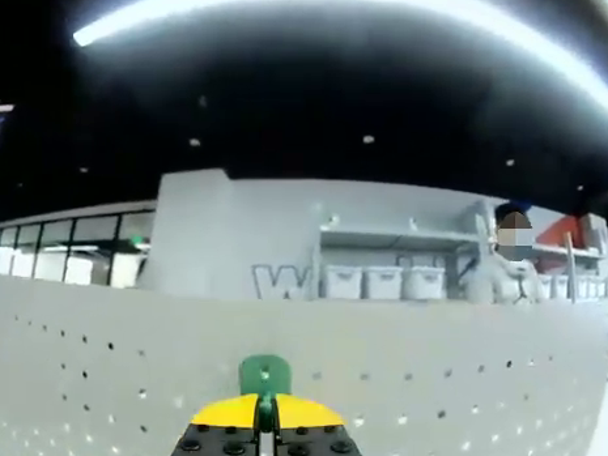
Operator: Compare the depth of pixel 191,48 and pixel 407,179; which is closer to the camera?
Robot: pixel 191,48
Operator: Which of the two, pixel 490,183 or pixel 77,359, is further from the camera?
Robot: pixel 490,183
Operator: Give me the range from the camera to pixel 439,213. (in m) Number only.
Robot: 2.83
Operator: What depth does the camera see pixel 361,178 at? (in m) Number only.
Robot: 3.06
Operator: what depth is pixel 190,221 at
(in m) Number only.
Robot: 2.66
